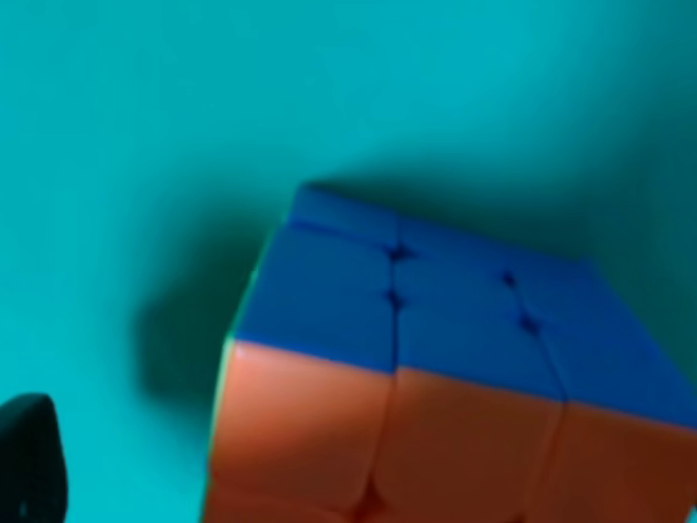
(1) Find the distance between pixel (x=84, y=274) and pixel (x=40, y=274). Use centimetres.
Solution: roughly 0.8 cm
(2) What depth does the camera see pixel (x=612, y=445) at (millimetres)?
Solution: It's roughly 85 mm from the lens.
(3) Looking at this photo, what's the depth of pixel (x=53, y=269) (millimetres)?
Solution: Maybe 143 mm.
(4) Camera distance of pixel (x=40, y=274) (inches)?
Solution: The depth is 5.6 in.
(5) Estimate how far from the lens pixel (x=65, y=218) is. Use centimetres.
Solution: About 13.9 cm.
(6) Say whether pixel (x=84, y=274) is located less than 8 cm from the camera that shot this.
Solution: No.
